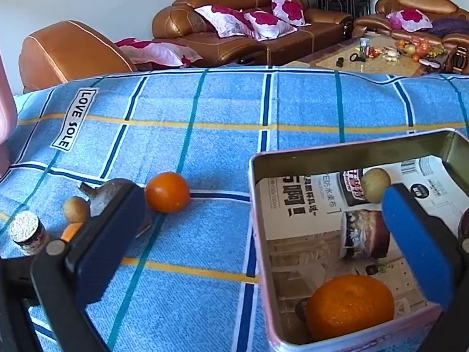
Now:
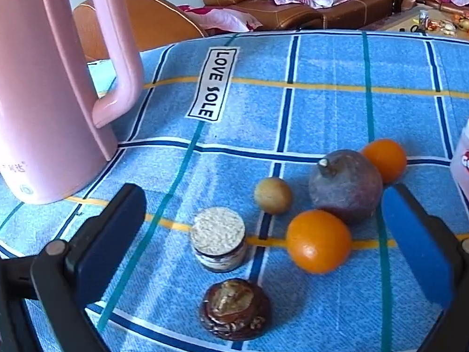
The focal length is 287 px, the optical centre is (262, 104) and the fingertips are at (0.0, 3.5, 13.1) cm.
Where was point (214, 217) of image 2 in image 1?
[25, 217]
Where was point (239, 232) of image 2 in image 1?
[33, 229]
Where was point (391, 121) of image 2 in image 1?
[204, 155]
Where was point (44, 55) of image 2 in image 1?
out of view
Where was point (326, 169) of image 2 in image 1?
[91, 191]
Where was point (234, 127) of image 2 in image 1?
[77, 156]
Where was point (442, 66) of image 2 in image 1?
[276, 99]
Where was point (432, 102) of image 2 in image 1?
[255, 136]
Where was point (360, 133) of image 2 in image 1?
[170, 166]
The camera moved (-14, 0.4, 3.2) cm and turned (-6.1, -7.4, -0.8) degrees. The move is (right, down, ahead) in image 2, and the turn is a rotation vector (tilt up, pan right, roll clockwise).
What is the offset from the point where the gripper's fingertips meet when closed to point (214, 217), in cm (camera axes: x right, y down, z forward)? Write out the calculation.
Same point in image 1: (25, 217)
Lens distortion: too large to triangulate
Depth ≈ 15.5 cm
Right of the camera ≈ -2.8 cm
Down from the camera ≈ 6.5 cm
Offset = (right, down, depth) - fingertips = (-2.8, 6.5, 15.5) - (0.0, 3.5, 13.1) = (-2.8, 3.0, 2.4) cm
Is that point where the fingertips would close? no
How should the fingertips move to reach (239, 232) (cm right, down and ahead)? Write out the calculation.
Same point in image 1: (33, 229)
Lens distortion: too large to triangulate
Depth ≈ 14.6 cm
Right of the camera ≈ -1.3 cm
Down from the camera ≈ 7.1 cm
Offset = (right, down, depth) - fingertips = (-1.3, 7.1, 14.6) - (0.0, 3.5, 13.1) = (-1.3, 3.6, 1.5) cm
Is that point where the fingertips would close? no
